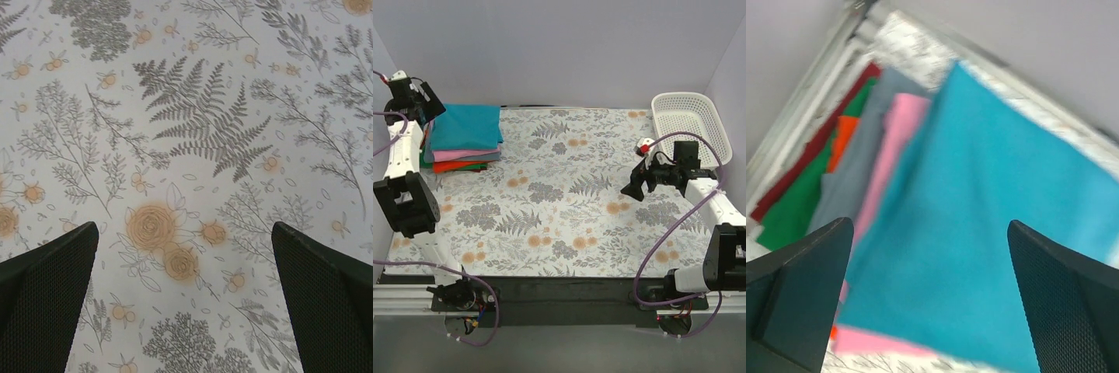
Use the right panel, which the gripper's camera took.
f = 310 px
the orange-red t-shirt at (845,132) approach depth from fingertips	14 centimeters.
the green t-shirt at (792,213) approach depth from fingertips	8 centimeters.
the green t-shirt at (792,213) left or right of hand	Left.
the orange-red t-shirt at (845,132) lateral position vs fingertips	8 centimeters left.
